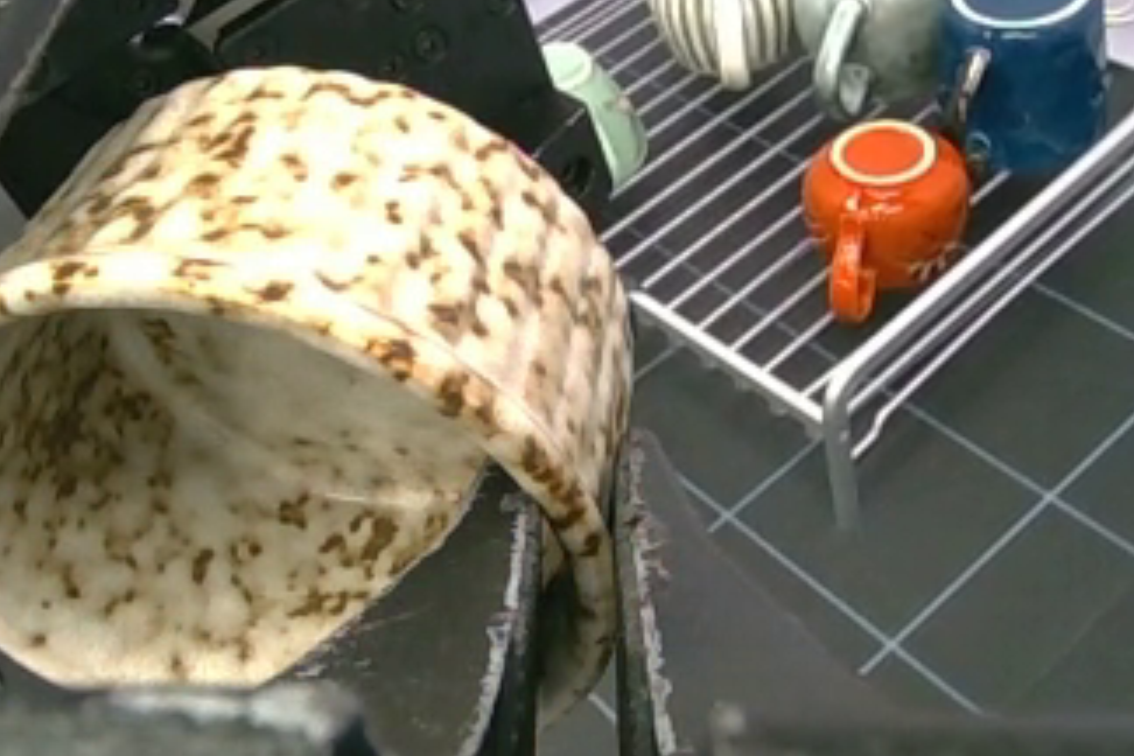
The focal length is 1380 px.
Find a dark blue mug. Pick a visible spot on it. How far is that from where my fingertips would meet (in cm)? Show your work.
Where the fingertips would meet: pixel (581, 472), depth ≈ 14.9 cm
Dark blue mug: pixel (1027, 12), depth ≈ 68.6 cm
Forward = object depth - fingertip depth = 68.6 - 14.9 = 53.7 cm
Right of the fingertips ≈ 21.4 cm
Down from the fingertips ≈ -16.6 cm
Total distance = sqrt(forward^2 + right^2 + down^2) = sqrt(53.7^2 + 21.4^2 + (-16.6)^2) = 60.1 cm
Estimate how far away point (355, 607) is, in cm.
15.9
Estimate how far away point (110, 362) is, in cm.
15.2
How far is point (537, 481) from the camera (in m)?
0.118
